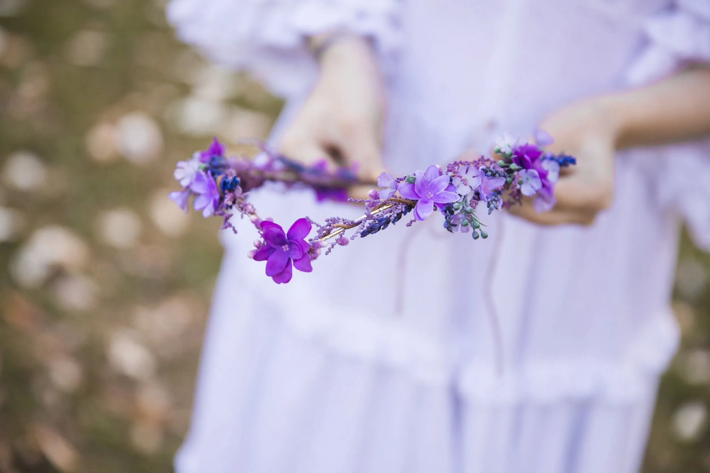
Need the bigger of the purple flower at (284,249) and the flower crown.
the flower crown
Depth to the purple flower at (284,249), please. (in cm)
38.7 cm
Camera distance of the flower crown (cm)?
39.2 cm
